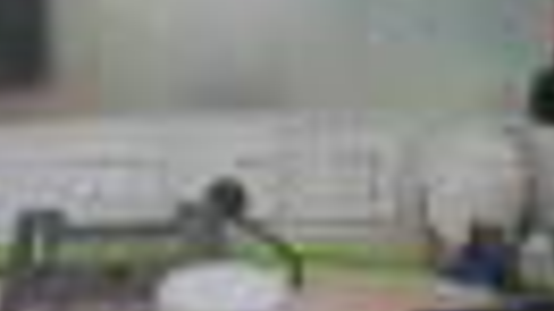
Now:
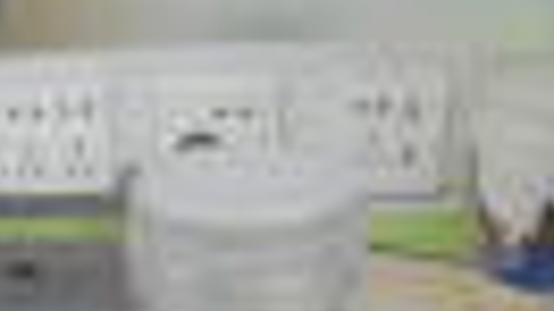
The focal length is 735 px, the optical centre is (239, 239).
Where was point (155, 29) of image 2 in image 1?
[189, 101]
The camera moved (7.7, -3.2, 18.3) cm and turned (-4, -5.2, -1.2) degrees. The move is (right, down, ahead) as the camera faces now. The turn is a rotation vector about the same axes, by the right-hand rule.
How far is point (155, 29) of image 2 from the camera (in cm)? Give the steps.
Same point in image 1: (189, 101)
Lens distortion: too large to triangulate
Estimated depth ≈ 50.2 cm
